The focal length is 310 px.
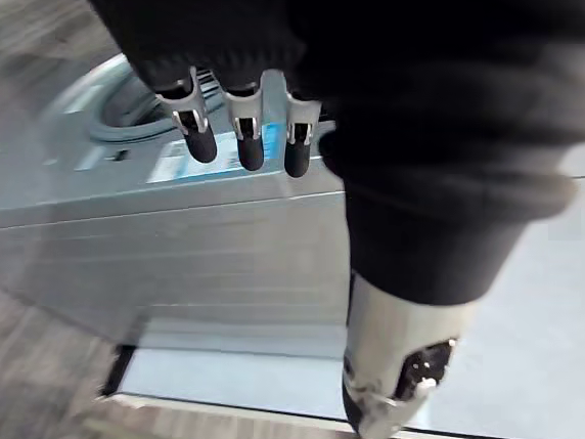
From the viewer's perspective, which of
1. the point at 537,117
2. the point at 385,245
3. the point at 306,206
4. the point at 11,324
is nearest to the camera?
the point at 537,117

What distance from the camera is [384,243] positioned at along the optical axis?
73 mm

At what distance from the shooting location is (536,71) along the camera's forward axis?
5.0 centimetres

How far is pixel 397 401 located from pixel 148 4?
0.408 feet

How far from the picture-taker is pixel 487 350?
60.6cm

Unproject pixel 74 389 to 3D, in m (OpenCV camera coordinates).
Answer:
(-0.528, 0.411, 0.731)

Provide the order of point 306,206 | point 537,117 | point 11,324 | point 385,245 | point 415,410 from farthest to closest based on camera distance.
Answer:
point 11,324 → point 306,206 → point 415,410 → point 385,245 → point 537,117

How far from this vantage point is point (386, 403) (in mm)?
103

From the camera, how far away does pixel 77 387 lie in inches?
29.01

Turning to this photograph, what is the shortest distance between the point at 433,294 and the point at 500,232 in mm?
20

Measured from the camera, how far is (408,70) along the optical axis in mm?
49

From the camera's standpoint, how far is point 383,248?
73 millimetres

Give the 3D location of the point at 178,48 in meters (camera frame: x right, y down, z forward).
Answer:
(-0.022, -0.033, 0.062)

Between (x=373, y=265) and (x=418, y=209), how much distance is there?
2.2cm

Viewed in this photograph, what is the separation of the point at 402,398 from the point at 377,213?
71mm

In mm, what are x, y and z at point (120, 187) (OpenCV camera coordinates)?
(-181, -33, 326)

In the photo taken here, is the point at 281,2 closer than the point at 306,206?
Yes

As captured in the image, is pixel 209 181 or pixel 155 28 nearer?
pixel 155 28

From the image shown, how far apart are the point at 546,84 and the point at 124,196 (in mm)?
342

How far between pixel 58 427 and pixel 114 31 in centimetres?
94.2

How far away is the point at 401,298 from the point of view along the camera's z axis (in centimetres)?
7.5

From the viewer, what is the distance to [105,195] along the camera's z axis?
0.326m

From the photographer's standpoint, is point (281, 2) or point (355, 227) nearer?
point (281, 2)
